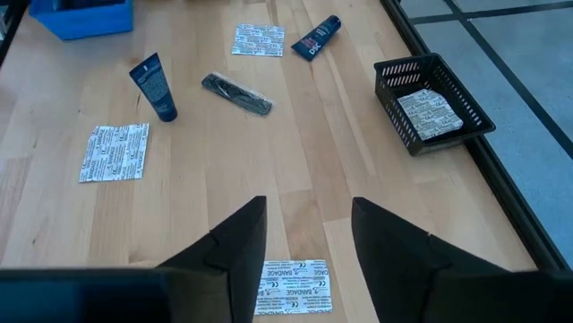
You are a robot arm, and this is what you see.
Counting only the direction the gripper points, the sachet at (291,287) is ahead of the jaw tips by 0.16 m.
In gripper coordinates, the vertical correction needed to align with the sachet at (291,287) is 0.19 m down.
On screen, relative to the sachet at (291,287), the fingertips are higher.
